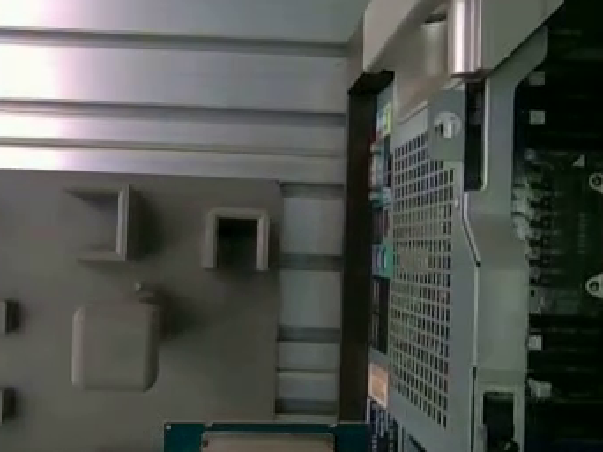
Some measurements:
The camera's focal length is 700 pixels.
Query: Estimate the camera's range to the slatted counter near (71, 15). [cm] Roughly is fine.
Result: About 38 cm from the camera.
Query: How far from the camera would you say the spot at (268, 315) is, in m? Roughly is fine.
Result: Maybe 0.38 m.
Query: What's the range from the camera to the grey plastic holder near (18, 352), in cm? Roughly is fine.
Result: 36 cm or so.
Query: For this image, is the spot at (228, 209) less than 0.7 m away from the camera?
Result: yep
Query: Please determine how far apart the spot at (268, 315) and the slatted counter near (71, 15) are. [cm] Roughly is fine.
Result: 20 cm or so.
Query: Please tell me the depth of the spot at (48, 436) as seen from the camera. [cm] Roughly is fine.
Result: I'd say 36 cm.
